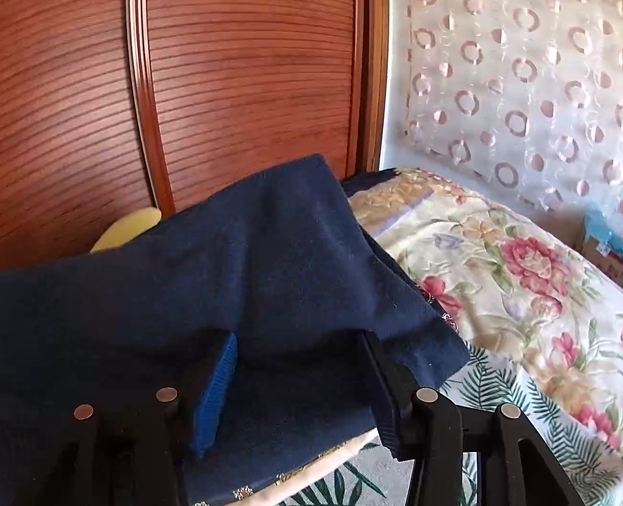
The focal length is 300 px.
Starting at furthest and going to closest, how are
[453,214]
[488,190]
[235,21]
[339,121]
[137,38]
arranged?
[488,190], [339,121], [453,214], [235,21], [137,38]

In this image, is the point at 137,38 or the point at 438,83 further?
the point at 438,83

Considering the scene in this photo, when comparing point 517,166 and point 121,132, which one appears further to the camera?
point 517,166

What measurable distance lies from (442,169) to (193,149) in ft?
4.066

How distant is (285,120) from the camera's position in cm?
89.3

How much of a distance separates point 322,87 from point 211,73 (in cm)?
42.1

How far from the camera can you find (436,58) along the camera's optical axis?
3.843ft

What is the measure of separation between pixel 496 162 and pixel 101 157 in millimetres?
1524

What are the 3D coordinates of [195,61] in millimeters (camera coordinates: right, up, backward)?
(-273, 476, -595)

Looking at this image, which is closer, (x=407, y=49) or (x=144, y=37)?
(x=144, y=37)

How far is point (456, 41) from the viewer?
3.439 ft

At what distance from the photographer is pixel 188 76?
1.978ft

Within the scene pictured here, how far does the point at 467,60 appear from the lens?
107.0cm

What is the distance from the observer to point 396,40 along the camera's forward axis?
4.142 feet

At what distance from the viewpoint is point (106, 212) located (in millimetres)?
592

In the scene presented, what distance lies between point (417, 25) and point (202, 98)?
1.205 m

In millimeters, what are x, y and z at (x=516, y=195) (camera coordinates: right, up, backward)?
(978, 287, -1187)

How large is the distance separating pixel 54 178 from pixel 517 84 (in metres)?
1.649

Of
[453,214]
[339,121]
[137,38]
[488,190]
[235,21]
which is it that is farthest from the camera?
[488,190]

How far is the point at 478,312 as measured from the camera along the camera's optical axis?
0.549 meters

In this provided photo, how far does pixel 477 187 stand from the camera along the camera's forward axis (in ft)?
4.371

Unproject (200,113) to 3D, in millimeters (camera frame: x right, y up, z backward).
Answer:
(-277, 362, -680)

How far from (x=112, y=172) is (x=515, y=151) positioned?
1.525 m
